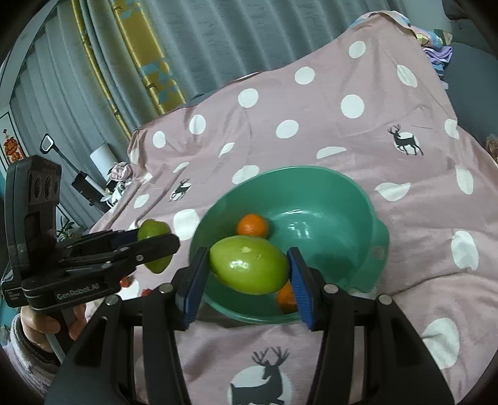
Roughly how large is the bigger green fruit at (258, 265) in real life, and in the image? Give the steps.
Actual span ≈ 4.6 cm
Endpoints: (210, 261), (289, 269)
Apparent span = √((289 − 210)² + (269 − 261)²) = 79 px
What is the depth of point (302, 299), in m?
0.08
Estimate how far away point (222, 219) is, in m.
0.27
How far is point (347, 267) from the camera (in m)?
0.19
